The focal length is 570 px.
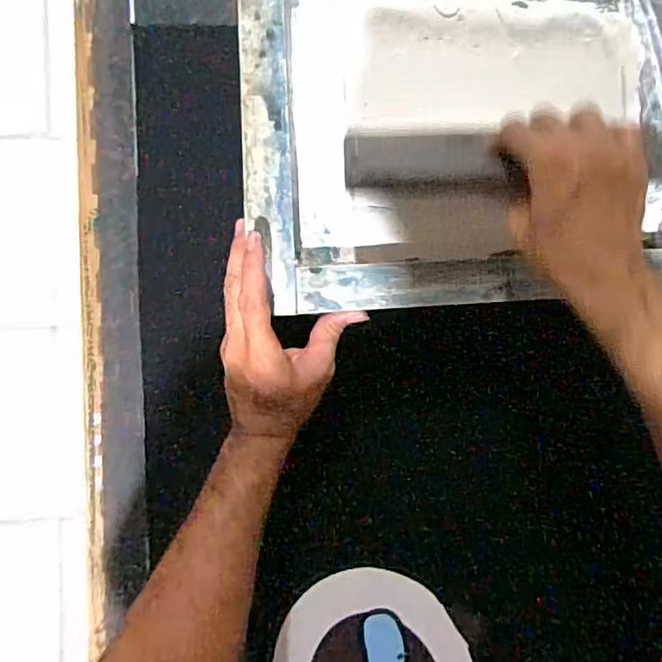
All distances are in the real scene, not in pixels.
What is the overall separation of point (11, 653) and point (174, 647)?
1.521 m

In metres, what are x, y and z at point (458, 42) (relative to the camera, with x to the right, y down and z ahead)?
(0.109, -0.246, 0.450)

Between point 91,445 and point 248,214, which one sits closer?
point 248,214

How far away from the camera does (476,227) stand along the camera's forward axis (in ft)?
1.488

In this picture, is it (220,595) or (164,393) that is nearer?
(220,595)

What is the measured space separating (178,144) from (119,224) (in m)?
0.083

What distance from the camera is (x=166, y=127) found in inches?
19.42

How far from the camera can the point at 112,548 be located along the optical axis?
525 mm

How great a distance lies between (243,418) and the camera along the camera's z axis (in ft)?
1.481

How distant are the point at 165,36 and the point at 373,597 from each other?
0.514 m

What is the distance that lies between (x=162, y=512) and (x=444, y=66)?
17.31 inches

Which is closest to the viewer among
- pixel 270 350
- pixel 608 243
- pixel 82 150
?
pixel 608 243

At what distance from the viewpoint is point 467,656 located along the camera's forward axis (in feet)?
1.712

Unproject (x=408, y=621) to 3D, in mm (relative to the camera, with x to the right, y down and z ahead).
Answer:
(72, 246, 525)

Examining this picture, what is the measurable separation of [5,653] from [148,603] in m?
1.489

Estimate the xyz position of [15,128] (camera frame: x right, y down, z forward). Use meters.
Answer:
(-0.769, -0.515, 1.480)

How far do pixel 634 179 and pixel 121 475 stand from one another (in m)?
0.461

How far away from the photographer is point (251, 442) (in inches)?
17.52

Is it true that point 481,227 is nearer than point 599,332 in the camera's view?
No

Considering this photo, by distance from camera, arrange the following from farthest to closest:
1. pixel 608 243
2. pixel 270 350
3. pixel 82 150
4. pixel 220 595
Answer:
pixel 82 150 → pixel 270 350 → pixel 220 595 → pixel 608 243

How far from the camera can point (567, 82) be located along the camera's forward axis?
45.0 centimetres

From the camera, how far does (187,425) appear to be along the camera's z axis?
0.520 m

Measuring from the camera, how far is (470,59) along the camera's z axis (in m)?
0.451
